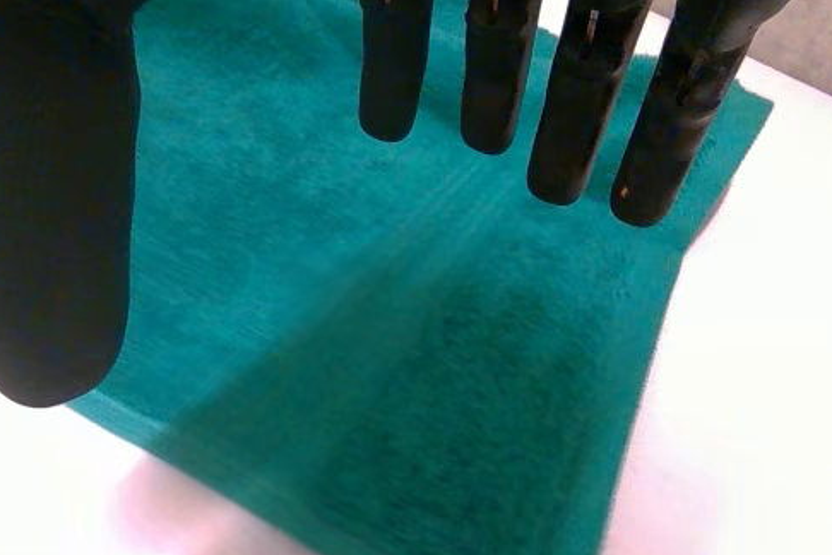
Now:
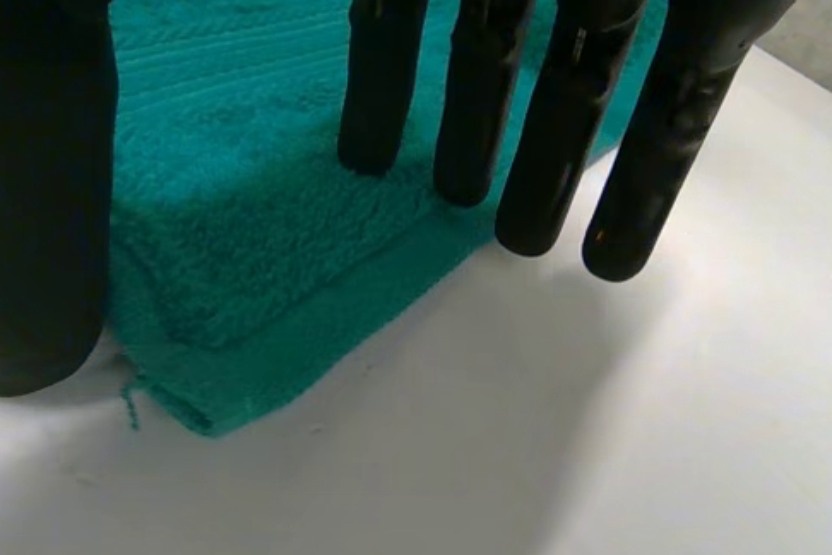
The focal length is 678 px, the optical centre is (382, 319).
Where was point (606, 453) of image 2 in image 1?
[700, 523]
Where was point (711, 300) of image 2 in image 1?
[746, 363]
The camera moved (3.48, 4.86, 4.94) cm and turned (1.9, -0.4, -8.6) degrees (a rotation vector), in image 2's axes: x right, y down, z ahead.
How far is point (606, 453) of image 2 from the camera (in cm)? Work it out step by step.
In image 1: (700, 523)
Lens distortion: small
Without the rotation = (700, 523) rotated by (-1.9, 0.4, 8.6) degrees = (673, 595)
Parallax in y = 595 - 453 = 142 px
Pixels from centre = 595 - 319 = 276 px
Depth = (focal length * move down - pixels from centre * move ahead) / parallax = (678 * 4.86 - 276 * 4.94) / 142 = (3295.08 - 1363.44) / 142 = 1931.64 / 142 = 13.6 cm
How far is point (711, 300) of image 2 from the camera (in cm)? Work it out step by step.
In image 1: (746, 363)
Lens distortion: small
Without the rotation = (746, 363) rotated by (-1.9, 0.4, 8.6) degrees = (741, 441)
Parallax in y = 441 - 300 = 141 px
Pixels from centre = 441 - 319 = 122 px
Depth = (focal length * move down - pixels from centre * move ahead) / parallax = (678 * 4.86 - 122 * 4.94) / 141 = (3295.08 - 602.68) / 141 = 2692.4 / 141 = 19.1 cm
